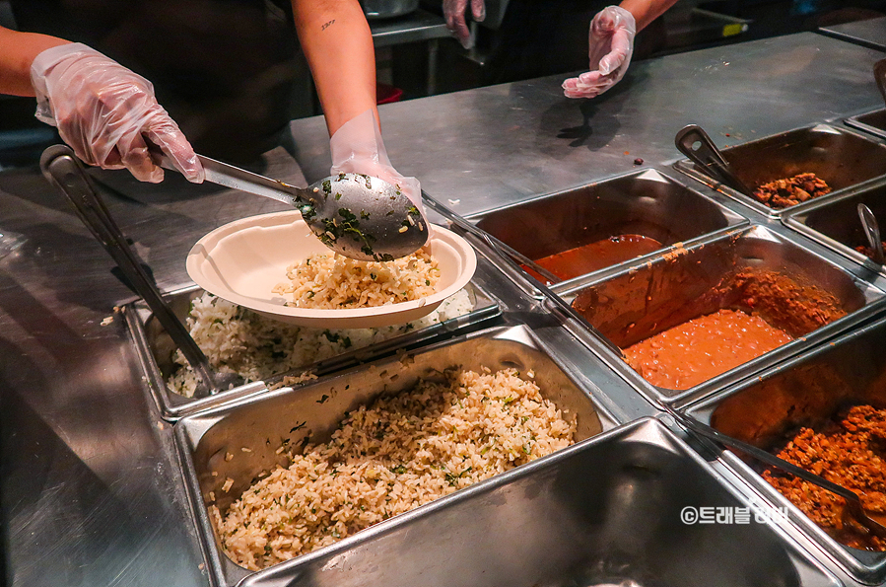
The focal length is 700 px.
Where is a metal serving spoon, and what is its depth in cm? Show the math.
Location: (336, 210)
Opposite edges: (151, 151), (427, 238)
Span in the image = √((427 - 151)² + (238 - 151)²) = 289 px
Actual span ≈ 22.9 cm
Depth = focal length · actual span / span in the image = 700 · 22.9 / 289 = 55.5 cm
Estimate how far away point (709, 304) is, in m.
0.754
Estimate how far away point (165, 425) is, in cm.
50.1
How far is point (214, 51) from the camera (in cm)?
80.6
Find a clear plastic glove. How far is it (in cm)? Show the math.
Location: (107, 113)
Opposite edges: (34, 60), (202, 181)
Span in the image = √((202 - 34)² + (181 - 60)²) = 207 px
Actual span ≈ 15.0 cm
Depth = focal length · actual span / span in the image = 700 · 15.0 / 207 = 50.7 cm
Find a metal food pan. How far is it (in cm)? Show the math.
Location: (180, 305)
Opposite edges: (142, 364), (500, 314)
Span in the image = √((500 - 142)² + (364 - 314)²) = 361 px
Actual span ≈ 29.4 cm
Depth = focal length · actual span / span in the image = 700 · 29.4 / 361 = 57.0 cm
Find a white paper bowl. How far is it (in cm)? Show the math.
Location: (288, 244)
Opposite edges: (187, 259), (465, 283)
Span in the image = √((465 - 187)² + (283 - 259)²) = 279 px
Actual span ≈ 23.3 cm
Depth = focal length · actual span / span in the image = 700 · 23.3 / 279 = 58.5 cm
